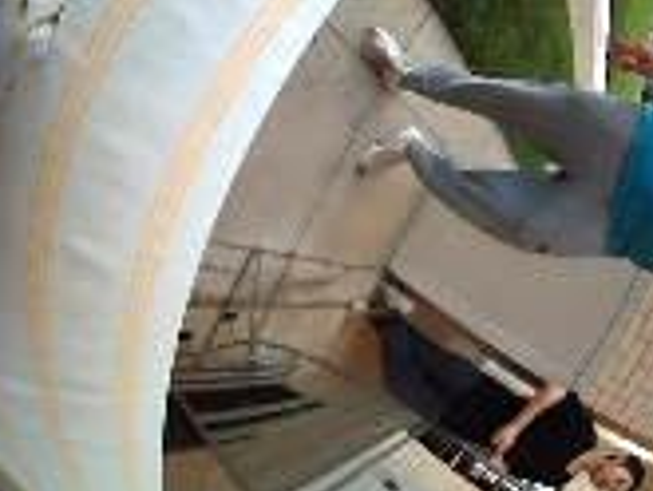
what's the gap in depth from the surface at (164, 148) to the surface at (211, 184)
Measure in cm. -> 2.5 centimeters
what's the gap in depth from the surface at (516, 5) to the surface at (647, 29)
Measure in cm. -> 70.3 centimeters
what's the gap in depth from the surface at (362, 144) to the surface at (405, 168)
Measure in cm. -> 21.8 centimeters
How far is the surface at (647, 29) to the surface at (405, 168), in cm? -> 494.7 centimeters
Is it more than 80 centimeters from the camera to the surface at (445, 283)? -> yes
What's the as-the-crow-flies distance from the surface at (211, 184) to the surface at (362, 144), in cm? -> 108.2 centimeters
